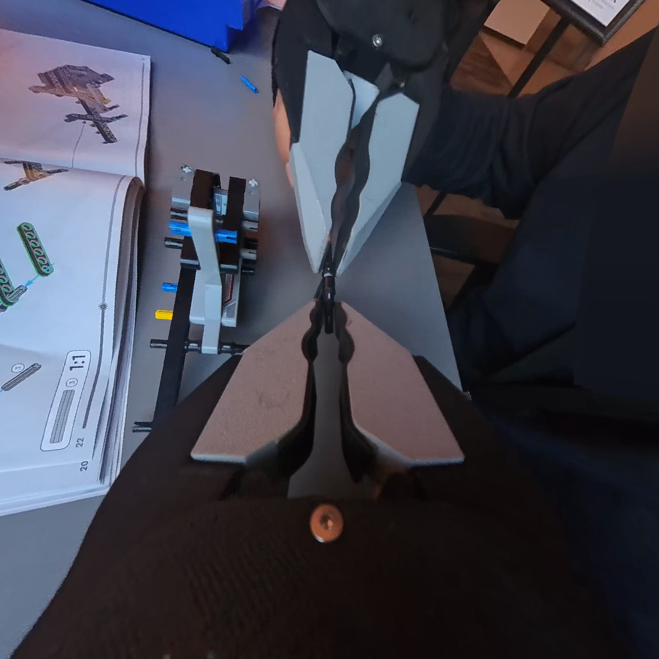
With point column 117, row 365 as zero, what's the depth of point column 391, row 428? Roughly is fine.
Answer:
-7 centimeters
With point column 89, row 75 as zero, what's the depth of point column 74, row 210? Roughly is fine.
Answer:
-9 centimeters
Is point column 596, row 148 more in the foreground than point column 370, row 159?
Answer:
No
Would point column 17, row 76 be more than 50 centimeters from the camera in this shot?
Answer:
No
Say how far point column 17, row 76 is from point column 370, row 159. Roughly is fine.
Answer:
30 centimeters
